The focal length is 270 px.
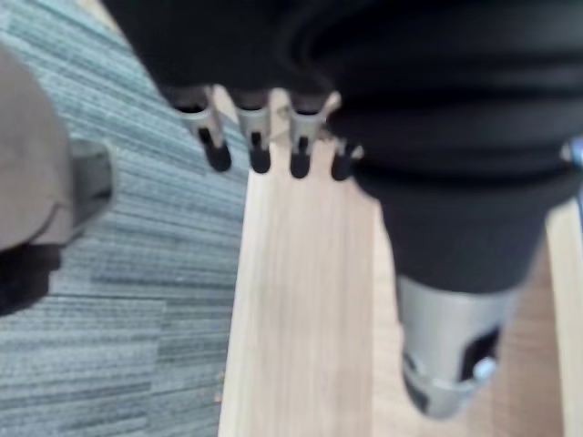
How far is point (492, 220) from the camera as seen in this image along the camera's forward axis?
46 millimetres

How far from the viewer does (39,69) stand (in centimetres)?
35.3

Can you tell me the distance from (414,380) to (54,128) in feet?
0.490

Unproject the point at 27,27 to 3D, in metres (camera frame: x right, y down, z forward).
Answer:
(-0.350, -0.254, 0.348)

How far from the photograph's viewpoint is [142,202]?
0.419m

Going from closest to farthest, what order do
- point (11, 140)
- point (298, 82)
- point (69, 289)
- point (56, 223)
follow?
point (298, 82) → point (11, 140) → point (56, 223) → point (69, 289)

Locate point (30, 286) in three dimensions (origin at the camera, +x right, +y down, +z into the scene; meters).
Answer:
(-0.103, 0.024, 0.105)

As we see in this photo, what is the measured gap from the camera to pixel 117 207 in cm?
39.7

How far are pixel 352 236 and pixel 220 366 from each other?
387mm

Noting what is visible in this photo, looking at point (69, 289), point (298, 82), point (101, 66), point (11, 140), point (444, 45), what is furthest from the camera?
point (101, 66)

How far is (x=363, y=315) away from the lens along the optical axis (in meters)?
0.652

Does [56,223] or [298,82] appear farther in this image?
[56,223]

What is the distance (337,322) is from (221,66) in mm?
587

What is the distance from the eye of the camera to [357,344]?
62.4cm

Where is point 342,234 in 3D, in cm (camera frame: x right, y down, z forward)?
(10.0, 2.3, 63.1)

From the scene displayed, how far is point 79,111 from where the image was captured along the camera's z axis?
379 millimetres

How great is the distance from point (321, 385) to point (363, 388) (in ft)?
0.466

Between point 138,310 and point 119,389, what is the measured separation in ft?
0.339

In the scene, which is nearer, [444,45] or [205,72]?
[444,45]

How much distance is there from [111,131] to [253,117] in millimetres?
376

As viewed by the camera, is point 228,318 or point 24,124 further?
point 228,318

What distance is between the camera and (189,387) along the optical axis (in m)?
0.436

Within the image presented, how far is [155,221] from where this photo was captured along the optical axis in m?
0.428
